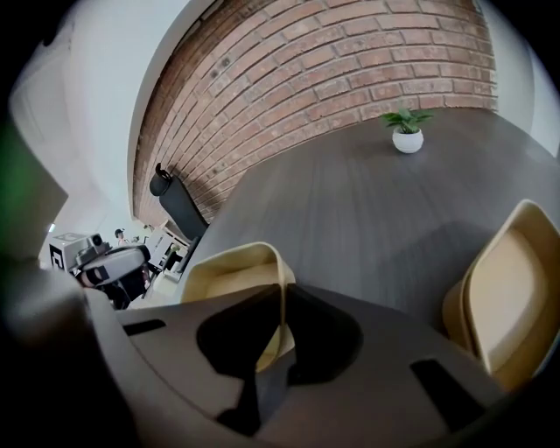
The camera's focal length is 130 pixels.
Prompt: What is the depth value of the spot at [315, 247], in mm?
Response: approximately 185mm

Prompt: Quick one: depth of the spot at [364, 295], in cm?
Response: approximately 11.7cm

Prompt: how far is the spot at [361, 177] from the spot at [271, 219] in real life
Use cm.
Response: approximately 19.8cm

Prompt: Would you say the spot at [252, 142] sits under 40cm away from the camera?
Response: no

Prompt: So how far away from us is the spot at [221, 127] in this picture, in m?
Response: approximately 0.510m

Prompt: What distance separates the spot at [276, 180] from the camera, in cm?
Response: approximately 38.6cm

